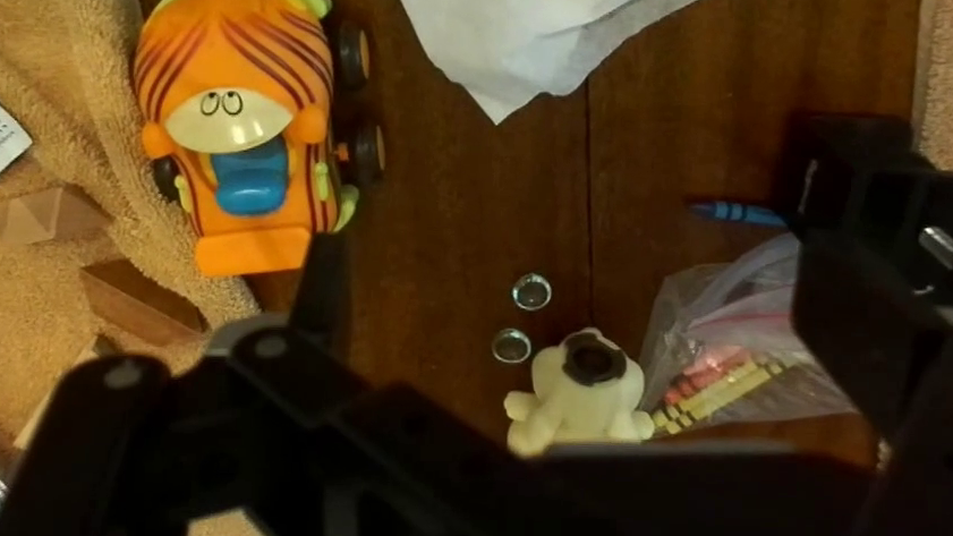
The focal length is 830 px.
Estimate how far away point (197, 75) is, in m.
0.310
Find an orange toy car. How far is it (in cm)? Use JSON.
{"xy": [240, 101], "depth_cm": 30.8}
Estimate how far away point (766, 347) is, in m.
0.358
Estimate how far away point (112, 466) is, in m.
0.091
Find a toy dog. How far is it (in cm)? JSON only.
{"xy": [580, 401], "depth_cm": 36.7}
